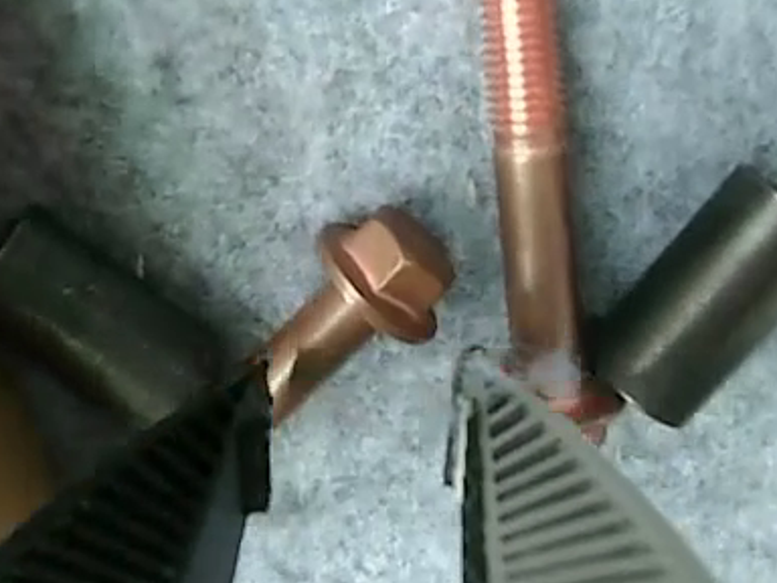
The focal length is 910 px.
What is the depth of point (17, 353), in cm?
12.3
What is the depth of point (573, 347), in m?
0.13
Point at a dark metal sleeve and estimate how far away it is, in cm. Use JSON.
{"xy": [79, 322], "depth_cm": 11.9}
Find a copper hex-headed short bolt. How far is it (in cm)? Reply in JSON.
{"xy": [373, 282], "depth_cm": 11.7}
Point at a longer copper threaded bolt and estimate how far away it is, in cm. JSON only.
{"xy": [523, 130], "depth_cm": 11.5}
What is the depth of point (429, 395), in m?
0.14
